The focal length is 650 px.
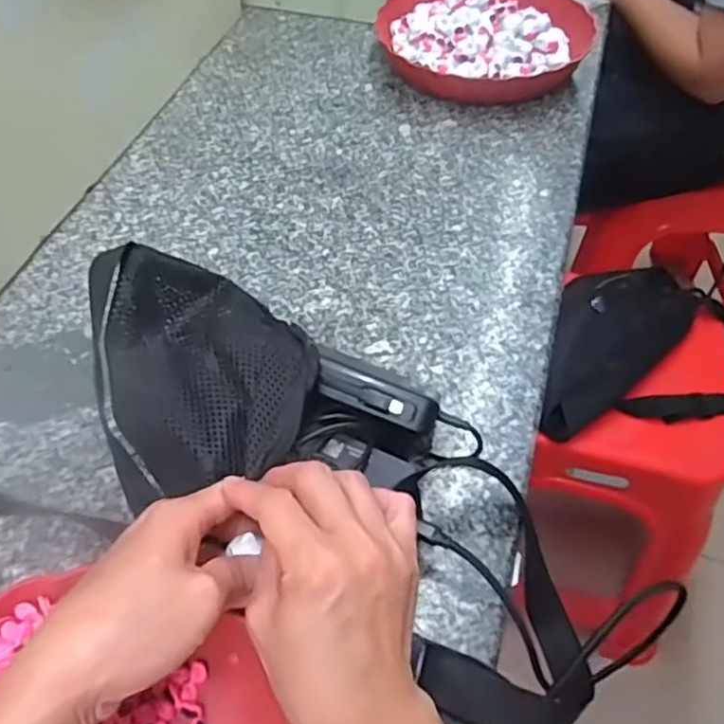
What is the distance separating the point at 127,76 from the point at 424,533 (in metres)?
0.55

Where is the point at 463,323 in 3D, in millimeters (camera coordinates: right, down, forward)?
(81, -32, 515)

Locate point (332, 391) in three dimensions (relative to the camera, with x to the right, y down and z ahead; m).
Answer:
(-0.018, 0.017, 0.400)

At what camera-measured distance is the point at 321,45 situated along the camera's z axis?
2.572 ft

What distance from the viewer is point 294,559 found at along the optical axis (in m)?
0.28

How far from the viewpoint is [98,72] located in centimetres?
59.8

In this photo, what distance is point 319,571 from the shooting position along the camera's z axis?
270 millimetres

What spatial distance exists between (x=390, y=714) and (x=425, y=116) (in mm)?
583

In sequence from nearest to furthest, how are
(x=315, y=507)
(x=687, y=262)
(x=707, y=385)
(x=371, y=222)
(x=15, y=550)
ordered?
(x=315, y=507) < (x=15, y=550) < (x=371, y=222) < (x=707, y=385) < (x=687, y=262)

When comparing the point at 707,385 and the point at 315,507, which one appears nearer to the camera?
the point at 315,507

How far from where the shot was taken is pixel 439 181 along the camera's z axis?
619 millimetres

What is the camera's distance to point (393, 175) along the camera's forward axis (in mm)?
625

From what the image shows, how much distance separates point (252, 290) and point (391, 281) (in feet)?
0.39

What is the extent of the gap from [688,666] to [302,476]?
113.3 centimetres

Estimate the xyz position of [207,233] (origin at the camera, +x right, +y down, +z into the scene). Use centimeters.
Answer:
(-14.1, -11.8, 58.2)

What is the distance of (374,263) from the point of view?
55.6 cm

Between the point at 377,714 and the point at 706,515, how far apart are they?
0.61 meters

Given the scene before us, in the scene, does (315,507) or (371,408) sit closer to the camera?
(315,507)

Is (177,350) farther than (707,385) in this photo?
No

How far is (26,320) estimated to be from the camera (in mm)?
525

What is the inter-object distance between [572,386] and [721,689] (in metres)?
0.76

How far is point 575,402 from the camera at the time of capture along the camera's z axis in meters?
0.73

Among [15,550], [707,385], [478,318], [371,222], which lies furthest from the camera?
[707,385]
